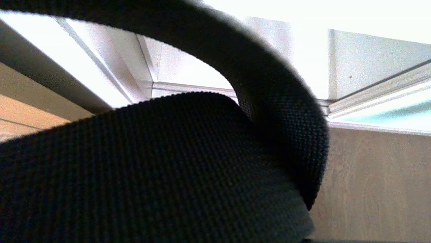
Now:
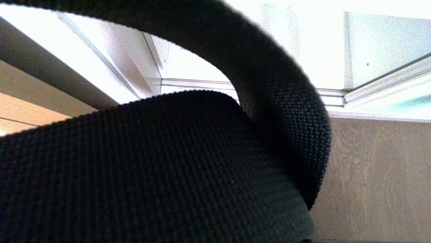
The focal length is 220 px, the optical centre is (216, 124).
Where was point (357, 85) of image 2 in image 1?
[341, 96]
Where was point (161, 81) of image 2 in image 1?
[152, 85]
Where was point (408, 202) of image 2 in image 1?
[385, 208]
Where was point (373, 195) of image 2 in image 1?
[353, 201]
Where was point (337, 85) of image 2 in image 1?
[322, 96]
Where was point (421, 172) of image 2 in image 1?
[397, 180]
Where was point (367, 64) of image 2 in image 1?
[350, 77]
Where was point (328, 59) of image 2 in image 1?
[314, 71]
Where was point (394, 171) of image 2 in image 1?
[373, 179]
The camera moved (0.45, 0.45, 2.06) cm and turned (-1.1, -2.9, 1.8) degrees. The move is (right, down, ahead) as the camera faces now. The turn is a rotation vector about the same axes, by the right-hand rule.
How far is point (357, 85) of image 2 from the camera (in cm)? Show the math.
Match in image 1: (341, 96)
Lens distortion: small
Without the rotation = (341, 96) rotated by (1.1, 2.9, -1.8) degrees = (356, 87)
Disparity in y = 87 − 85 = 2 px, too small to triangulate
Depth by eye ≈ 86.0 cm
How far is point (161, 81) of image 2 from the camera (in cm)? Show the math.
Match in image 1: (152, 85)
Lens distortion: small
Without the rotation = (152, 85) rotated by (1.1, 2.9, -1.8) degrees = (162, 83)
Disparity in y = 83 − 81 = 2 px, too small to triangulate
Depth by eye ≈ 81.2 cm
